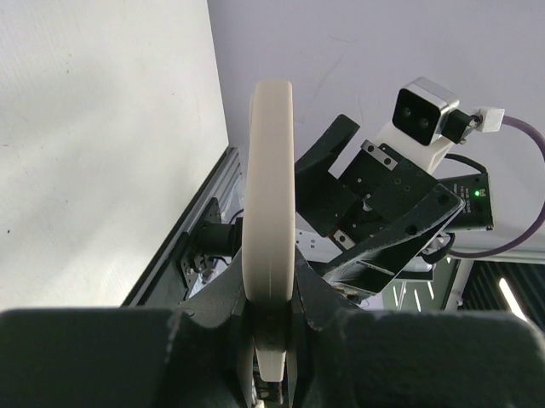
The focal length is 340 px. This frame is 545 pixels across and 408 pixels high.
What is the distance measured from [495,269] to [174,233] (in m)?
3.731

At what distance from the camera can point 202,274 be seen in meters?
0.640

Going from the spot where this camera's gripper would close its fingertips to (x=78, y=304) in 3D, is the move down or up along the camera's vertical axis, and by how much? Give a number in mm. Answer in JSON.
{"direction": "down", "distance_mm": 80}

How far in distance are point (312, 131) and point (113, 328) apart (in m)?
0.794

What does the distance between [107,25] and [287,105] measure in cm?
36.6

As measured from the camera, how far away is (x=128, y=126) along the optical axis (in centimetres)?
40.6

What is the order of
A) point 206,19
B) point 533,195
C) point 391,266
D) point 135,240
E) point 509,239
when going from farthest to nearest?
point 509,239 → point 533,195 → point 206,19 → point 135,240 → point 391,266

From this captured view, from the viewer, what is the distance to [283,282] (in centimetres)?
8.1

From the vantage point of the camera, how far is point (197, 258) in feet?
1.962

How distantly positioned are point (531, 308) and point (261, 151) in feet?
11.646

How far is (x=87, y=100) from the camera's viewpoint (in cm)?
33.7

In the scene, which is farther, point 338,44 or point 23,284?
point 338,44

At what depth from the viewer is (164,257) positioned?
502 mm

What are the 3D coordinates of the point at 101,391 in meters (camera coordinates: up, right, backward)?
(-0.016, -0.016, -0.030)

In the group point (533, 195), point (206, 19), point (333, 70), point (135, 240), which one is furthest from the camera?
point (533, 195)

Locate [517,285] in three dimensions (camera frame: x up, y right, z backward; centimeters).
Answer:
(-68.5, 219.0, -297.9)

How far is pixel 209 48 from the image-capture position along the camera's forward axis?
653mm

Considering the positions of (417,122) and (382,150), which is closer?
(417,122)

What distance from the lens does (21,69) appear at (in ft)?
0.872

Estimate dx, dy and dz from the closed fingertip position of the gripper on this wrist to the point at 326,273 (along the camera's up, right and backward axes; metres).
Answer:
(-0.025, 0.036, -0.071)

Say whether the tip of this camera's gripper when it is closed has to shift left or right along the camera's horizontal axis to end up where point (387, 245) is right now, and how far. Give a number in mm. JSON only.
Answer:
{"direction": "right", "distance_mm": 82}

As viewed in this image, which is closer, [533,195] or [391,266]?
[391,266]

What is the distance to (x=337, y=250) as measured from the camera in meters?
0.615

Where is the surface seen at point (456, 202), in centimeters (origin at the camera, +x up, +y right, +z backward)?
(0.5, 13.2, -24.0)

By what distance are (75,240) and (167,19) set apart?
34.9 cm

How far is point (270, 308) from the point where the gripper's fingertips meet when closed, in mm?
64

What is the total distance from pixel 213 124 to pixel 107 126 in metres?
0.337
